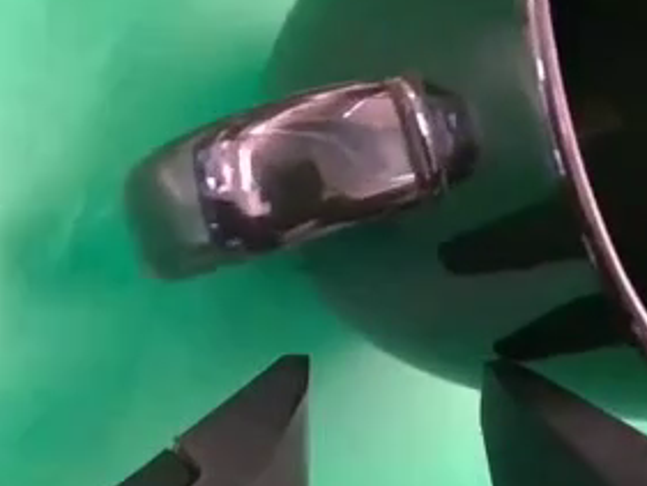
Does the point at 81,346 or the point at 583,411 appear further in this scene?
the point at 81,346

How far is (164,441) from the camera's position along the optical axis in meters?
0.155

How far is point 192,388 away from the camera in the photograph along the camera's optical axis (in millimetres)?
161

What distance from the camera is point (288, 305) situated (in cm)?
18.1

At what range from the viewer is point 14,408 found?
0.447ft

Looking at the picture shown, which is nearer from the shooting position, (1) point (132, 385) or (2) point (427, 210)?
(2) point (427, 210)

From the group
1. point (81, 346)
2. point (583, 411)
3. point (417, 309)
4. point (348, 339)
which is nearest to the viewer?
point (583, 411)

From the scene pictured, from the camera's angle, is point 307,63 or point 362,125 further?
point 307,63

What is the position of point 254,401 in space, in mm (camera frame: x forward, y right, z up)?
(87, -8, -19)

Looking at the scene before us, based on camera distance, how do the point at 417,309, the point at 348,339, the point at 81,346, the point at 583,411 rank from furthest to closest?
the point at 348,339
the point at 81,346
the point at 417,309
the point at 583,411

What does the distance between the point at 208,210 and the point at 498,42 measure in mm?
41

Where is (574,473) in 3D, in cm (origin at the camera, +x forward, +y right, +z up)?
(7.4, 2.5, -2.3)

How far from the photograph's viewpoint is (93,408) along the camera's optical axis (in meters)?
0.146

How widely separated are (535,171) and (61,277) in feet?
0.313

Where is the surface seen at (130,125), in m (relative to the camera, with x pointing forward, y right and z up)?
(0.158, -0.041, 0.025)

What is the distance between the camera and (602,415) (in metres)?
0.083

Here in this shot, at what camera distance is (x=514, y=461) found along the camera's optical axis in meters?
0.091

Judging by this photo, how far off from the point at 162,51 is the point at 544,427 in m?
0.121

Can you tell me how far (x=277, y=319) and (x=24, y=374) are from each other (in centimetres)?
6.0

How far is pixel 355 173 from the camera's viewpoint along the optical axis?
0.303ft

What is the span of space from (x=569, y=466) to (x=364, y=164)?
4.2 centimetres

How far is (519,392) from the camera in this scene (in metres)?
0.090

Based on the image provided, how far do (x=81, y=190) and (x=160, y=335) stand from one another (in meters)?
0.034
